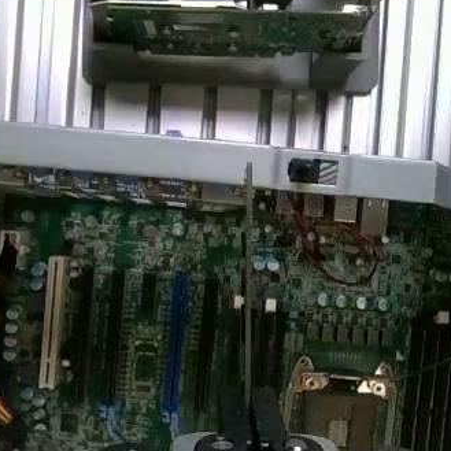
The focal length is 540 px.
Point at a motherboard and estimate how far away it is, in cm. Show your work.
Position in the image: (122, 324)
Opposite edges: (0, 337), (423, 328)
Size in the image = √((423 - 0)² + (337 - 328)²) = 423 px
True size ≈ 28.4 cm
Depth = focal length × true size / size in the image = 540 × 28.4 / 423 = 36.3 cm
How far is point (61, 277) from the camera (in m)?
0.348
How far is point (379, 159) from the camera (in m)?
0.213
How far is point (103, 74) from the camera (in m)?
0.372
